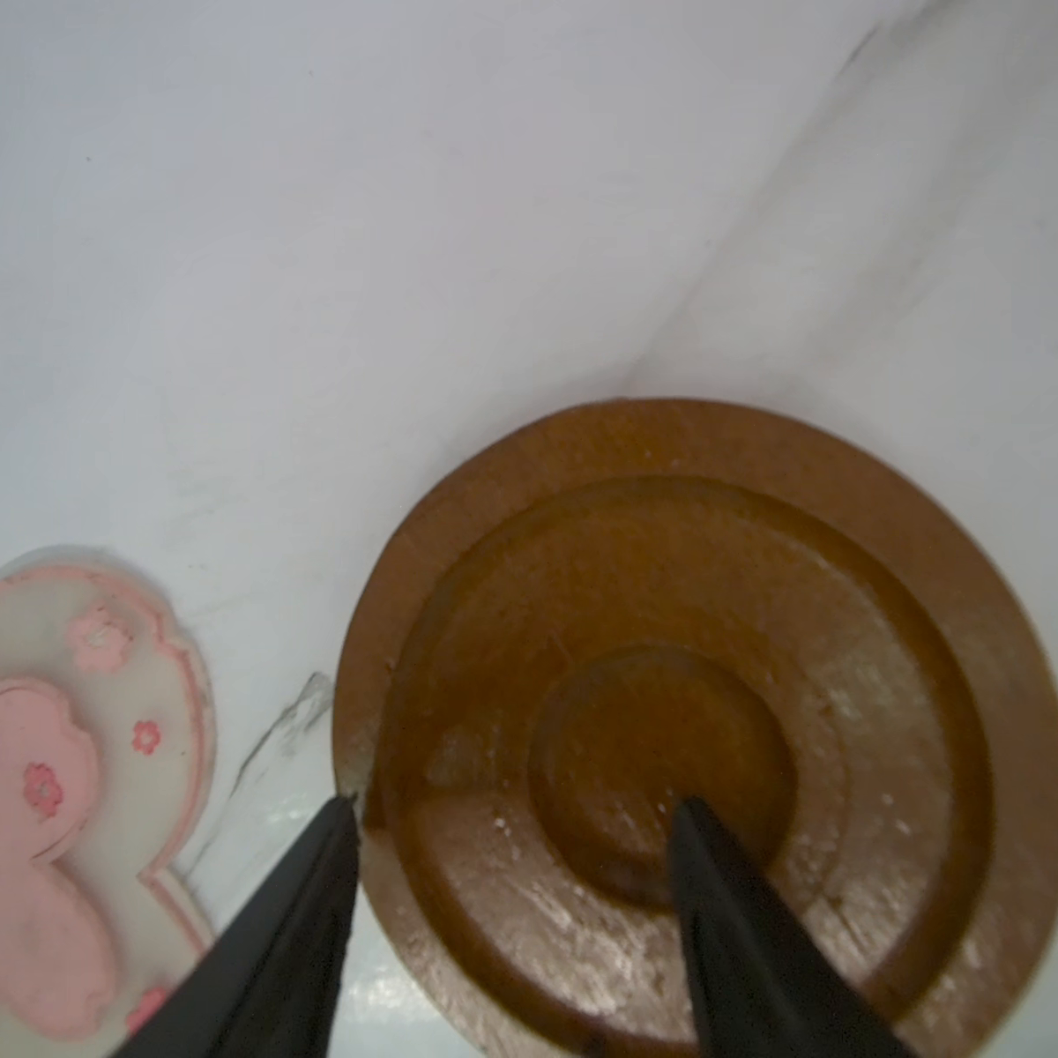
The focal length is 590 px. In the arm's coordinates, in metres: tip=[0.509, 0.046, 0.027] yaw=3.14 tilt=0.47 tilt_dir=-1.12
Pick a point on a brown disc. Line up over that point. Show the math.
Brown disc: pixel (830, 641)
Where the gripper would land: (511, 817)
Offset right in the image: about 0.049 m
Offset up in the image: about 0.031 m
Image right, in the arm's axes = (cos(yaw), sin(yaw)) = (cos(3.14), sin(3.14)) = (-1.000, 0.002)
Image up, in the arm's axes = (-sin(yaw), cos(yaw)) = (-0.002, -1.000)
Move = offset right * image right + offset up * image up = 0.049 * (-1.000, 0.002) + 0.031 * (-0.002, -1.000) = (-0.049, -0.031) m
Goal = tip + move = (0.509, 0.046) + (-0.049, -0.031) = (0.460, 0.015) m
Distance to move = sqrt((-0.049)^2 + (-0.031)^2) = 0.058 m
Lined up already (within 0.02 m)? 0.058 >= 0.02, so no
